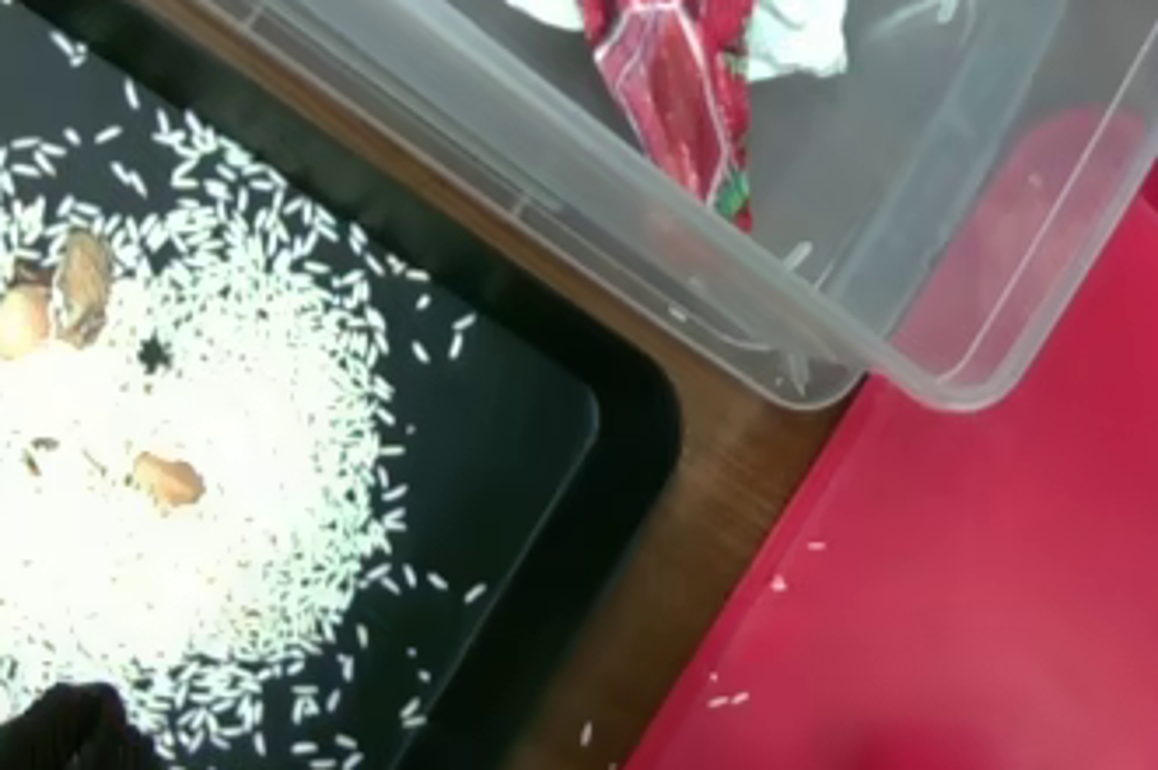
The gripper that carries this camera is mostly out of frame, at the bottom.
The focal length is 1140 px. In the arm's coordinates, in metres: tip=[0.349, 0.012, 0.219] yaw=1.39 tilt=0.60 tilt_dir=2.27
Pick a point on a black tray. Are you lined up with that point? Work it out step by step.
Black tray: at (526, 414)
Spot straight below the gripper: (354, 460)
Gap right in the image ≈ 0.047 m
Gap up in the image ≈ 0.012 m
Image right, in the arm's axes = (cos(yaw), sin(yaw)) = (cos(1.39), sin(1.39)) = (0.180, 0.984)
Image up, in the arm's axes = (-sin(yaw), cos(yaw)) = (-0.984, 0.180)
Move = gap right * image right + gap up * image up = 0.047 * (0.180, 0.984) + 0.012 * (-0.984, 0.180) = (-0.003, 0.048) m
New position = tip + move = (0.349, 0.012) + (-0.003, 0.048) = (0.346, 0.060) m
Distance to move = sqrt((-0.003)^2 + 0.048^2) = 0.048 m
Lined up (within 0.02 m)? 0.048 >= 0.02, so no
